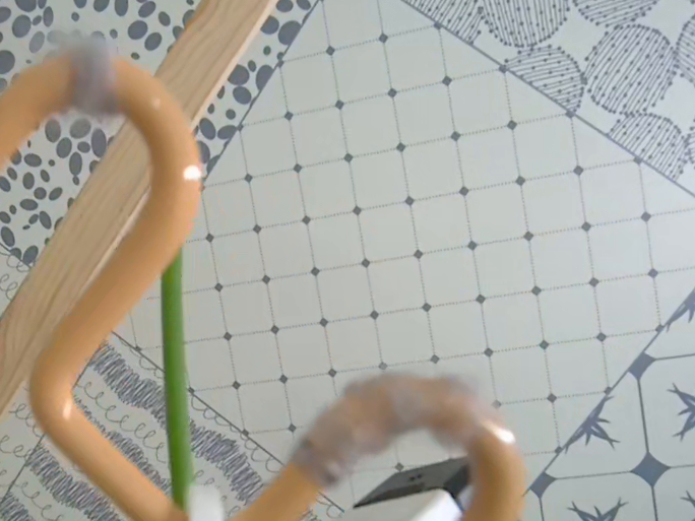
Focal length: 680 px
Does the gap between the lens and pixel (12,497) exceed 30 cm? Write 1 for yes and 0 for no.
1
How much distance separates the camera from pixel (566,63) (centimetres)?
about 61 cm
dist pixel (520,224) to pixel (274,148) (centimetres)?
about 20 cm
